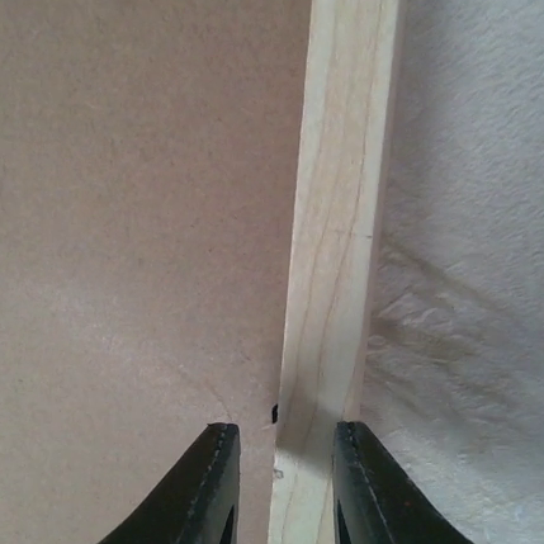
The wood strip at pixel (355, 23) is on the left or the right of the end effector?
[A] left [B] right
[B]
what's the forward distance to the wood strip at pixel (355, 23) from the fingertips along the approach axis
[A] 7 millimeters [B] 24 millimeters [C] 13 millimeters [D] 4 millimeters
[B]
